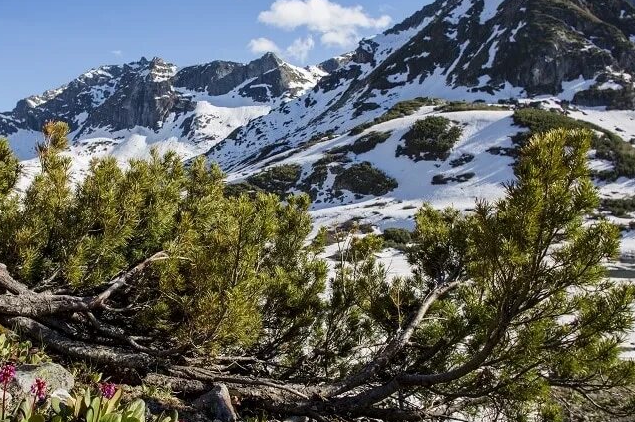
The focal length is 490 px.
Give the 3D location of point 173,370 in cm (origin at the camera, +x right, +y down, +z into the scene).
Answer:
(-158, 175, 517)

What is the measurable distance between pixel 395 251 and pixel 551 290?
116 feet

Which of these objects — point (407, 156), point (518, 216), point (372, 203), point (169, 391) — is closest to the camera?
point (518, 216)

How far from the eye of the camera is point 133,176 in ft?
17.2

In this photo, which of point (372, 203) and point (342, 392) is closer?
point (342, 392)

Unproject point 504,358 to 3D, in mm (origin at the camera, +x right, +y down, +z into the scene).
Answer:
(1511, 1223, 4286)

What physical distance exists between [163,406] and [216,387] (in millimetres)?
596

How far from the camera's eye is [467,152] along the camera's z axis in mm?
77838

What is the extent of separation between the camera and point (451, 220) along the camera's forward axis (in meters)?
6.44

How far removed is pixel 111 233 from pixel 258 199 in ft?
5.49

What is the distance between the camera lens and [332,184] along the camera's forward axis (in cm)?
7887

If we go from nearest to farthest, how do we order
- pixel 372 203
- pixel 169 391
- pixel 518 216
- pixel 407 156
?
pixel 518 216, pixel 169 391, pixel 372 203, pixel 407 156

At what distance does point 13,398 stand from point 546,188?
162 inches

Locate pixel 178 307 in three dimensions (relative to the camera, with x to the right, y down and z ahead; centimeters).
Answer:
(-140, 98, 479)

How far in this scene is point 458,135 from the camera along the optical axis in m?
83.2

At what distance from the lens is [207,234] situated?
4.55 meters

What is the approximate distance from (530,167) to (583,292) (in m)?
1.38

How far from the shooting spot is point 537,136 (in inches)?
150

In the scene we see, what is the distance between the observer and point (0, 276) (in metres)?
4.48

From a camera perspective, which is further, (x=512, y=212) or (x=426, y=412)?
(x=426, y=412)

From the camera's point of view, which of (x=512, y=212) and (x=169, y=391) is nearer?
(x=512, y=212)

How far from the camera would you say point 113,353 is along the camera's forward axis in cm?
490

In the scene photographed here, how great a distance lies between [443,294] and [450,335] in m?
1.13
